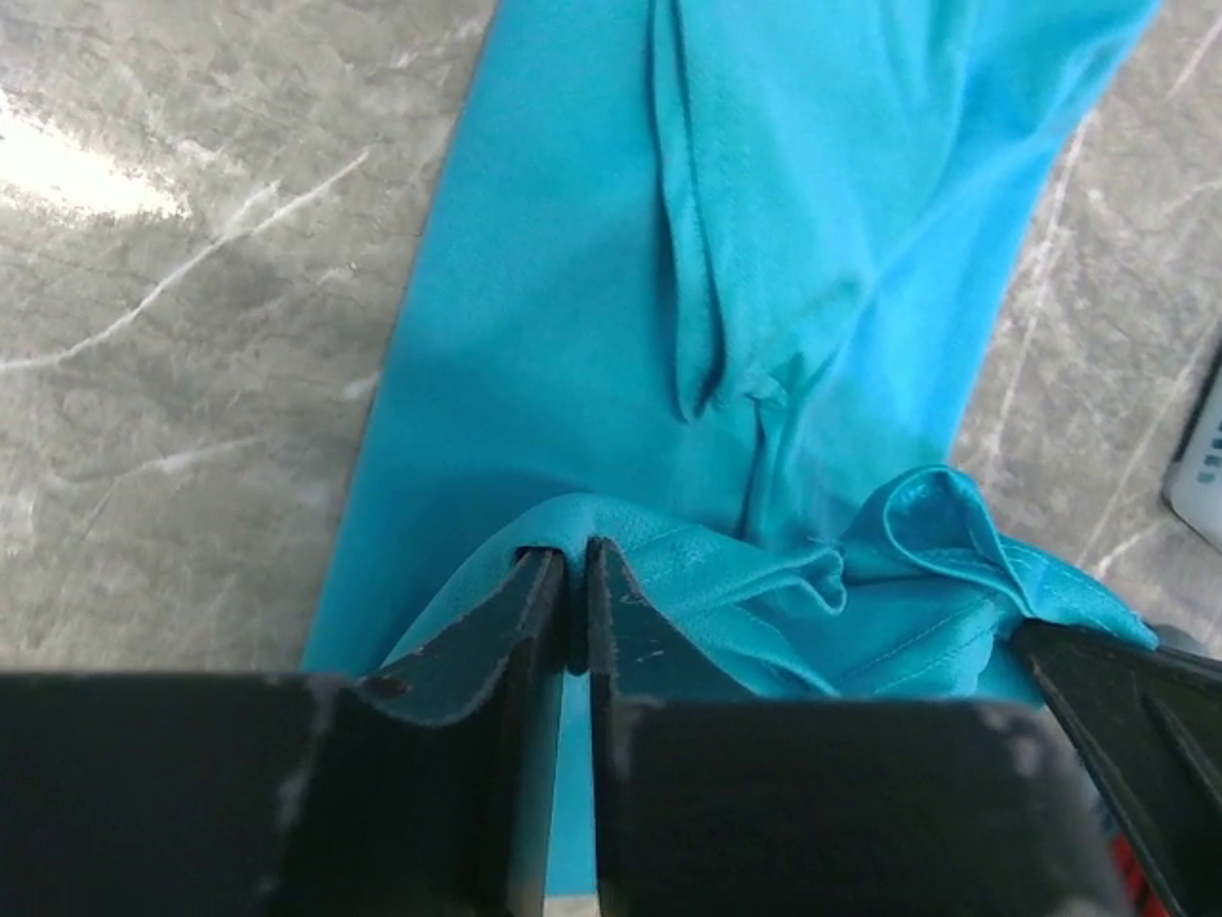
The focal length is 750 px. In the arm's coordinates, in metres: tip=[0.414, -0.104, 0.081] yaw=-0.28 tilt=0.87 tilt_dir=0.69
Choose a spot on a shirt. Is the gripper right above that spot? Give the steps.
Shirt: pixel (556, 287)
Where the gripper would land: (462, 491)
Offset right in the picture ~ 0.025 m
Offset up in the picture ~ 0.053 m
Picture right, in the arm's axes = (cos(yaw), sin(yaw)) = (cos(-0.28), sin(-0.28)) = (0.961, -0.276)
Picture up, in the arm's axes = (-sin(yaw), cos(yaw)) = (0.276, 0.961)
Move = offset right * picture right + offset up * picture up = 0.025 * (0.961, -0.276) + 0.053 * (0.276, 0.961) = (0.039, 0.044) m
New position = tip + move = (0.414, -0.104) + (0.039, 0.044) = (0.453, -0.060) m
Distance to move = sqrt(0.039**2 + 0.044**2) = 0.059 m
Lined up (within 0.02 m)? 0.059 >= 0.02, so no
